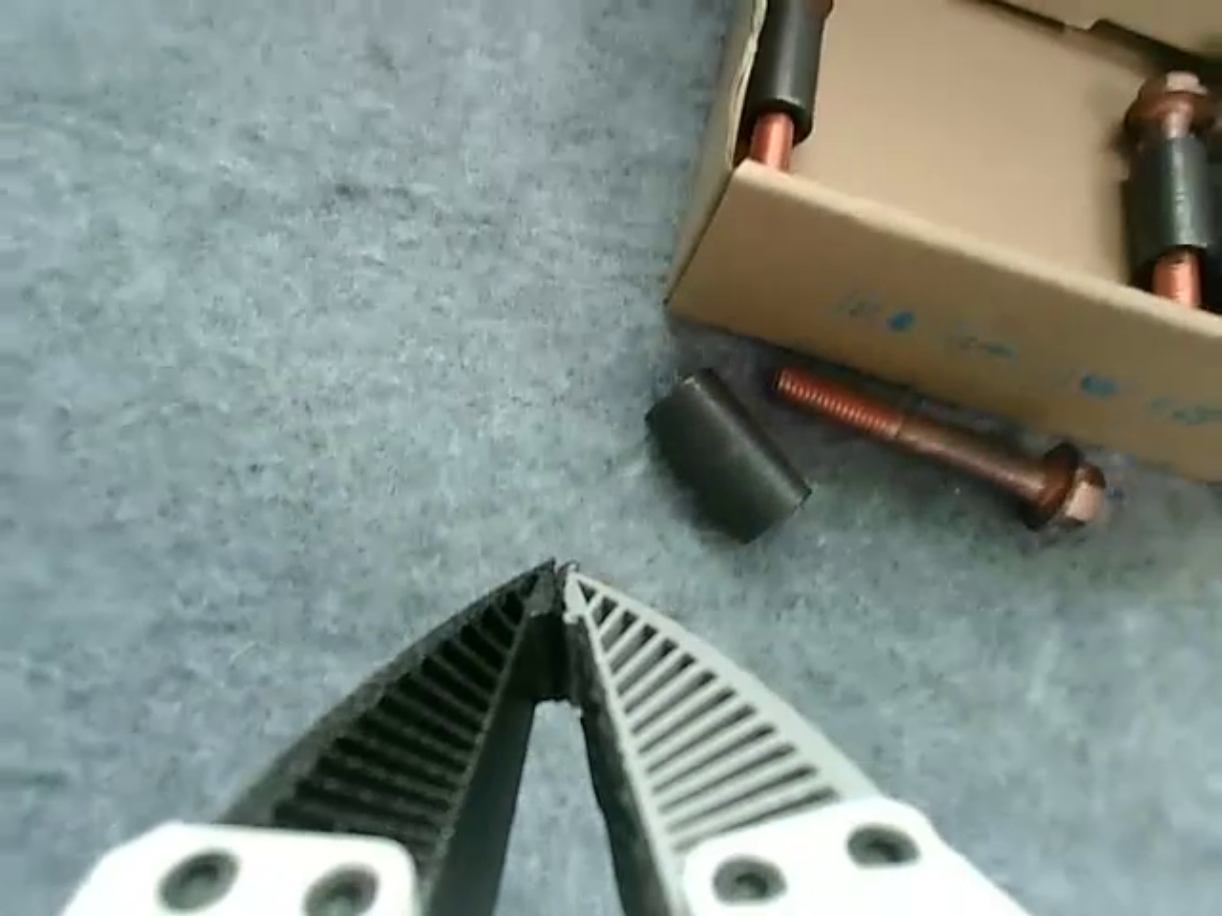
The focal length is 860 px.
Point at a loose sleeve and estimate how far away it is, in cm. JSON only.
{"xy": [726, 457], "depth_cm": 17.2}
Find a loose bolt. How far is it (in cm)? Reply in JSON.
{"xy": [936, 439], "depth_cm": 18.9}
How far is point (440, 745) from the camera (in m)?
0.092
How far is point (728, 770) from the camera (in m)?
0.087
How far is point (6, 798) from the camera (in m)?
0.144
